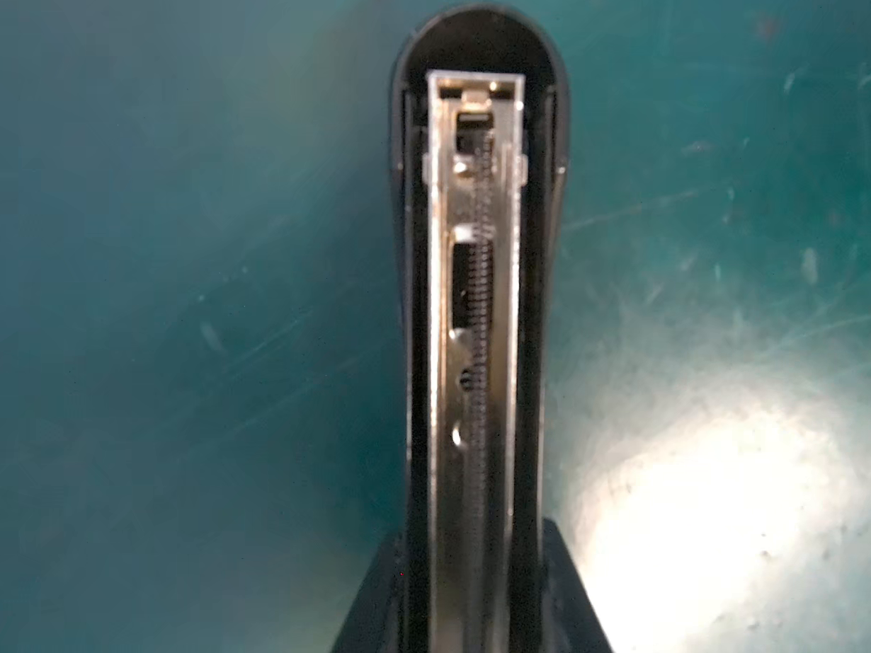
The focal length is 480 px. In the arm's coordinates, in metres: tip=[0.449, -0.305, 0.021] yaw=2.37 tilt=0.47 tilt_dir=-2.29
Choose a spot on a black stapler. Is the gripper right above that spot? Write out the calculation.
Black stapler: pixel (474, 586)
Spot straight below the gripper: (459, 536)
Error right in the image ~ 0.003 m
Error up in the image ~ 0.001 m
Image right, in the arm's axes = (cos(yaw), sin(yaw)) = (cos(2.37), sin(2.37)) = (-0.717, 0.697)
Image up, in the arm's axes = (-sin(yaw), cos(yaw)) = (-0.697, -0.717)
Move = error right * image right + error up * image up = 0.003 * (-0.717, 0.697) + 0.001 * (-0.697, -0.717) = (-0.003, 0.001) m
Target = tip + move = (0.449, -0.305) + (-0.003, 0.001) = (0.446, -0.304) m
Distance to move = sqrt((-0.003)**2 + 0.001**2) = 0.003 m
Lined up (within 0.02 m)? 0.003 < 0.02, so yes
